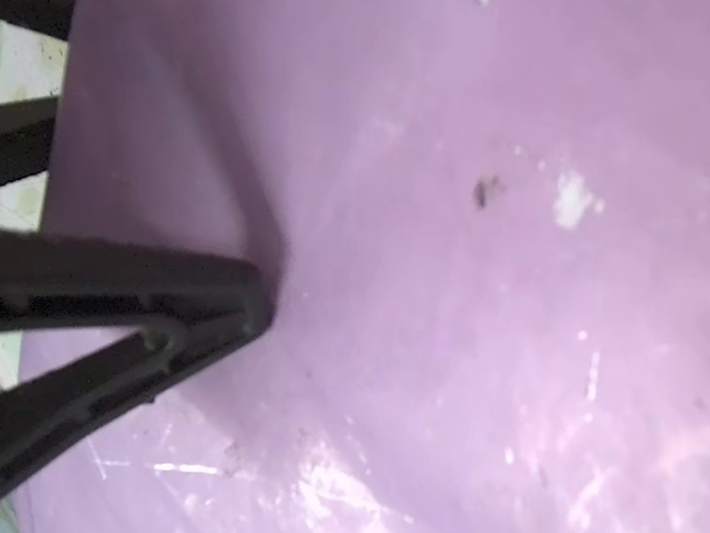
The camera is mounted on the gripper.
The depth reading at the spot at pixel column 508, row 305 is 74 mm.
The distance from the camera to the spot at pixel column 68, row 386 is 115 mm.
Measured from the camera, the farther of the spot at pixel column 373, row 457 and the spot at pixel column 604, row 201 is the spot at pixel column 373, row 457.
